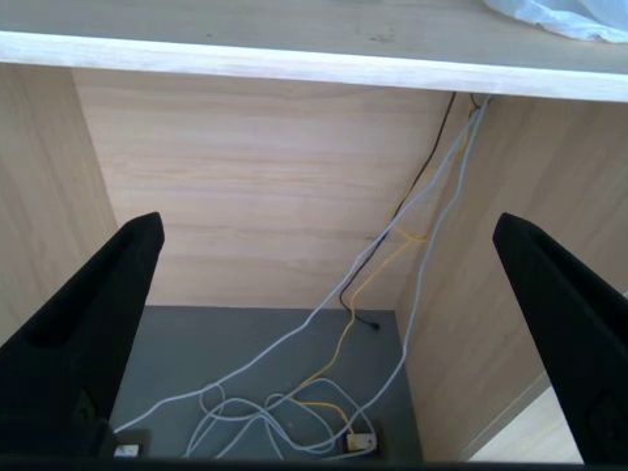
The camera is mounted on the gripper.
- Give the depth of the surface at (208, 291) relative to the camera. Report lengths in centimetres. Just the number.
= 123.9
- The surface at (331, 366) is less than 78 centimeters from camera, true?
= No.
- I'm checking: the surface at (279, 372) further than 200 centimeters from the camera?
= No.
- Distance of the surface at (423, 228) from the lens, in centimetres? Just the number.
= 107.8
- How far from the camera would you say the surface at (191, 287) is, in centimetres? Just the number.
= 122.6
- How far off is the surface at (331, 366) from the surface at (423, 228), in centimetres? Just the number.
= 44.9
